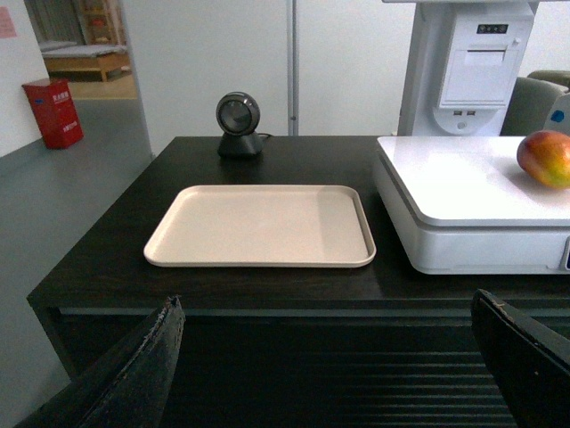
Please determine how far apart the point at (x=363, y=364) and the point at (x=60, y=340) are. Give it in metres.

Straight line: 0.382 metres.

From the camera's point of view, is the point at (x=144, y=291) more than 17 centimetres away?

yep

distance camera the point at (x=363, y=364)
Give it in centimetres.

Estimated at 44.3 centimetres.

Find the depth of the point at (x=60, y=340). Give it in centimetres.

Close to 44.5 centimetres.

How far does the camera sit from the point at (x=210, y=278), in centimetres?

The point at (x=210, y=278) sits about 43.4 centimetres away.

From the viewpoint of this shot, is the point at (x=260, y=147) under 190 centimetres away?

yep

